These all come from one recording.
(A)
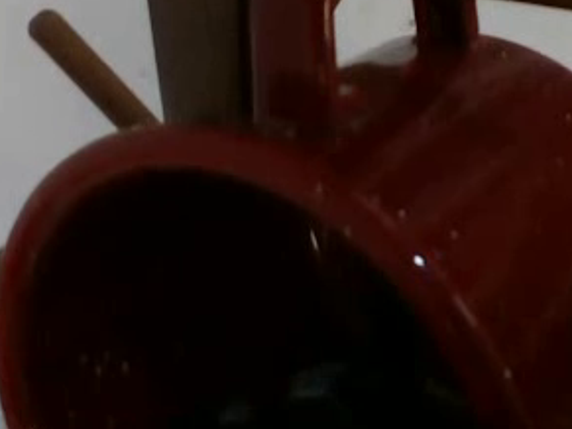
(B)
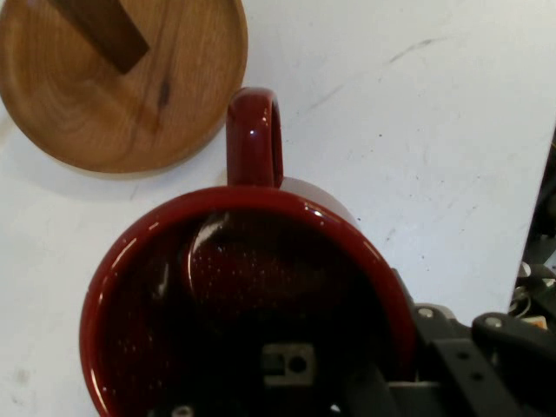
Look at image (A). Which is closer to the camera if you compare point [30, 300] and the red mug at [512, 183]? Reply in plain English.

The red mug at [512, 183] is in front.

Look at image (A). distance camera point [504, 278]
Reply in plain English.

I'd estimate 16.0 cm.

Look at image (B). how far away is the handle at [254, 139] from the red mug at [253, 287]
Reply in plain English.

About 5.7 cm.

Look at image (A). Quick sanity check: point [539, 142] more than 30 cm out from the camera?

Nope

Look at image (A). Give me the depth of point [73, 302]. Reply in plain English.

20.8 cm from the camera.

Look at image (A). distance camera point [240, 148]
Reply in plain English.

16.4 cm from the camera.

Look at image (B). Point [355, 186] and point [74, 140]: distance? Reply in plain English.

~16.9 cm

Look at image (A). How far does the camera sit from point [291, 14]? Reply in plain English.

17.2 cm, roughly.

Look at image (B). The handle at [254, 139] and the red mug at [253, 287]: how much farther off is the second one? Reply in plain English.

3.2 cm.

